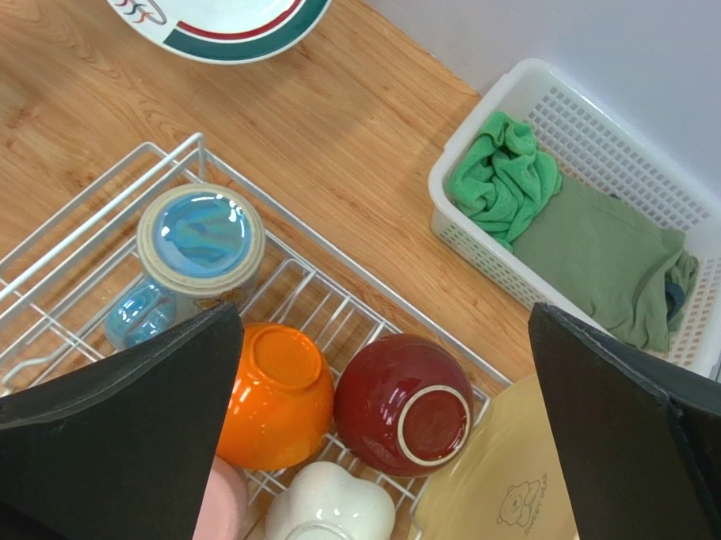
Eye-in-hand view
<question>Is the breadth of the dark red bowl smaller than 4.7 cm? (yes/no)</question>
<answer>No.</answer>
<question>Range to the dark red bowl?</question>
<answer>36.7 cm.</answer>
